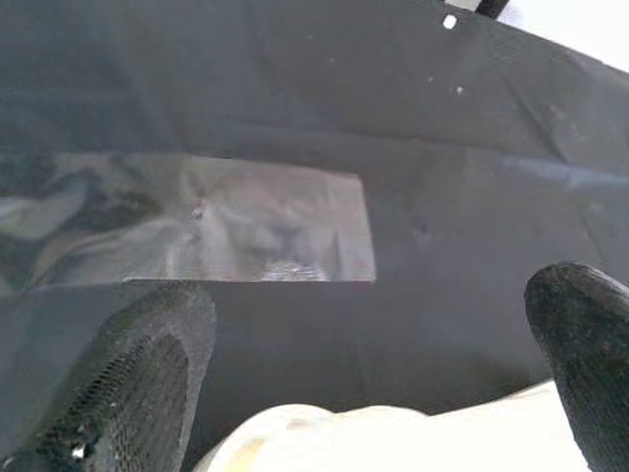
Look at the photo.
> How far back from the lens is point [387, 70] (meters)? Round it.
0.36
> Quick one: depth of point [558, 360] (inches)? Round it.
3
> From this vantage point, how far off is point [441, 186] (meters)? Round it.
0.33
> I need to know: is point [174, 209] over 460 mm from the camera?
no
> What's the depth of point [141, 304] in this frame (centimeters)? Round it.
8
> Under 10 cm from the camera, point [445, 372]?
no
